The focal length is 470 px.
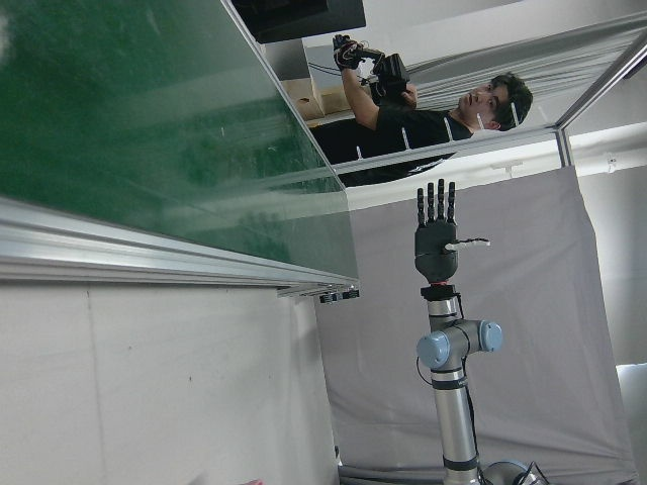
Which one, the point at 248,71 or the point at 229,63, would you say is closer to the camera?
the point at 229,63

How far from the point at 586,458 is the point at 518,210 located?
785 mm

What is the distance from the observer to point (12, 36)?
0.173m

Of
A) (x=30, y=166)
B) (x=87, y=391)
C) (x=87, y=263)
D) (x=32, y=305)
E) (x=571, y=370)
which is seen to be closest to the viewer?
(x=30, y=166)

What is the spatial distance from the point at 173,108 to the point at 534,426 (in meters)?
1.516

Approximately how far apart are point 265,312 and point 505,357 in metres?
0.832

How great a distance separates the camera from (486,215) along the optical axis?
1523mm

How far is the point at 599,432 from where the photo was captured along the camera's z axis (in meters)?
1.412

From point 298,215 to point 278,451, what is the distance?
2.047 ft

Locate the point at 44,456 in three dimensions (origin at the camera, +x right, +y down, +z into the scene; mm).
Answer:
(-247, 189, 410)

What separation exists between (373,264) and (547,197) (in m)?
0.596

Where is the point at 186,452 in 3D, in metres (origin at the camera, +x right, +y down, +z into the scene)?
(-0.192, 0.291, 0.646)

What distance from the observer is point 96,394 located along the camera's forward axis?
1.600 ft

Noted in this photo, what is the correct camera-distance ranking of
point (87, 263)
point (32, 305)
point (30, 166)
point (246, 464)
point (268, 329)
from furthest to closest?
point (268, 329) → point (246, 464) → point (32, 305) → point (87, 263) → point (30, 166)

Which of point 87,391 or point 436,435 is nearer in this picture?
point 87,391

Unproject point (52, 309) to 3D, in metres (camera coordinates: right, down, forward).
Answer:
(-0.262, 0.065, 0.446)

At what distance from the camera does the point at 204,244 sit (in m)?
0.318

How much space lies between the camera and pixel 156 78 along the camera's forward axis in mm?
282

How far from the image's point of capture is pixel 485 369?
1477 mm

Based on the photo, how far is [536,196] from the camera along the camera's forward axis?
1.502m

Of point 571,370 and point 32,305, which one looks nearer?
point 32,305

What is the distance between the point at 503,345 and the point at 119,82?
4.796ft

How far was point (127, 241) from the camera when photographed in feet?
0.752
